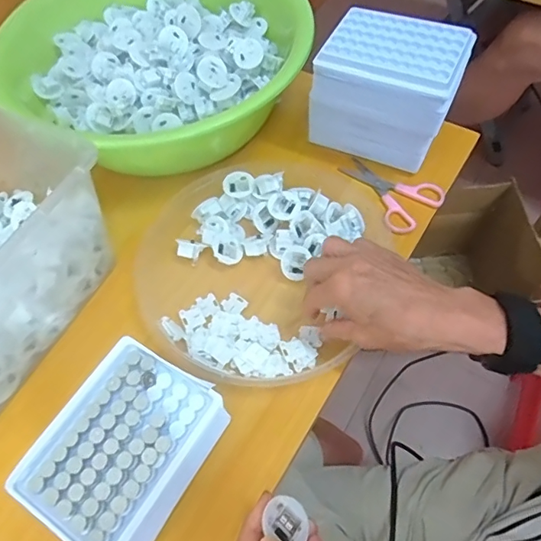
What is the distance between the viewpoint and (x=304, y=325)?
438mm

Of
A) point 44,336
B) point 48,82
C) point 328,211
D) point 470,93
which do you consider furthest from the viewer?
point 470,93

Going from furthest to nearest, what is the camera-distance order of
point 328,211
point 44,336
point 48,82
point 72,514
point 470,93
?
point 470,93 > point 48,82 > point 328,211 > point 44,336 > point 72,514

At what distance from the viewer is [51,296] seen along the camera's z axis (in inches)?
16.39

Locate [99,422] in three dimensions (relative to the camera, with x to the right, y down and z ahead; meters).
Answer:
(-0.123, 0.110, 0.345)

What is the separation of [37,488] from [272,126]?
43.8 cm

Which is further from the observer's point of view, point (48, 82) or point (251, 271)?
point (48, 82)

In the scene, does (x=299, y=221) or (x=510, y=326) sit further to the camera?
(x=299, y=221)

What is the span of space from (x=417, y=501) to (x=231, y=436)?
7.22 inches

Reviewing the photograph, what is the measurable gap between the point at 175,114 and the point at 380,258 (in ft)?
0.88

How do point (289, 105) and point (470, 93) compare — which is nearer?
point (289, 105)

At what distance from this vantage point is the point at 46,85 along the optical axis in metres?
0.53

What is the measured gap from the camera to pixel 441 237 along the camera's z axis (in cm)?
100.8

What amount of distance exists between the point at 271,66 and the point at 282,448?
1.323 feet

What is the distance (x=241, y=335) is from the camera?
0.43 meters

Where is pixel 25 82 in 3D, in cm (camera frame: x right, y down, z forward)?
(-27.1, -20.8, 52.9)

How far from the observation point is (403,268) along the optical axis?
0.36 m

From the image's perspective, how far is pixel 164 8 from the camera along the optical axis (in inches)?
23.56

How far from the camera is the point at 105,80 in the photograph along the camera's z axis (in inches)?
20.75

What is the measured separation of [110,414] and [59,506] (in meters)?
0.06

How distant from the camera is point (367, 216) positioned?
1.531 feet

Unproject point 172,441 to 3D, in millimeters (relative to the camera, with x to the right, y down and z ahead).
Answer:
(-69, 121, 338)

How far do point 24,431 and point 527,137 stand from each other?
131.4 cm
